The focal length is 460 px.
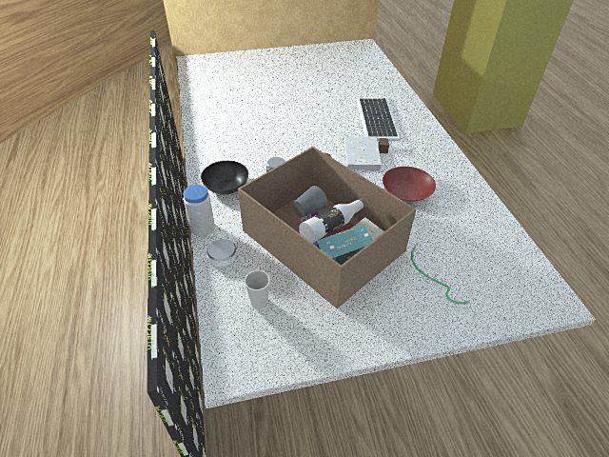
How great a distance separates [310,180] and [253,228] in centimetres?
29.3

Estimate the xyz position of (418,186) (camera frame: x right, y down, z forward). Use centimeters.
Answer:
(39.0, -14.5, 156.7)

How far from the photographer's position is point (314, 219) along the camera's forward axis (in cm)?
120.5

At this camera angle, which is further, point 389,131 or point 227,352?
point 389,131

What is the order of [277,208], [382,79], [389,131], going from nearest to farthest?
[277,208]
[389,131]
[382,79]

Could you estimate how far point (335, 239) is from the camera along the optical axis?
1.208m

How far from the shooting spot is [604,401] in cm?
169.5

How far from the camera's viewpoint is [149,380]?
0.937 metres

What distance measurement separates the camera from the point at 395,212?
1.303m

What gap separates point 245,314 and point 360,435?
73.0cm

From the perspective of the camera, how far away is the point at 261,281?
3.948ft

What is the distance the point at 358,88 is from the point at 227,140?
677 millimetres

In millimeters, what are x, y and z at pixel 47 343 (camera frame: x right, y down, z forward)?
(-1037, 462, 1842)

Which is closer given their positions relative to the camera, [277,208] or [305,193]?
[305,193]

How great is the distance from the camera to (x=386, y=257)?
127.6 centimetres

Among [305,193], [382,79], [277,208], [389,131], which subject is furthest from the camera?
[382,79]

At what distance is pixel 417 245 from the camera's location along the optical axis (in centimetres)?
137.2

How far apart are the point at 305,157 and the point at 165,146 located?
26.67 inches

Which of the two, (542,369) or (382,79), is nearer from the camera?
(542,369)

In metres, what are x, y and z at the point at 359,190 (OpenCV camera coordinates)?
(0.164, -0.113, 1.374)

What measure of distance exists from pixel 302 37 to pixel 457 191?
126.4 cm

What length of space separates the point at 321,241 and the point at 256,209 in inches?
8.21

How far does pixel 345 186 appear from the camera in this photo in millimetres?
1410
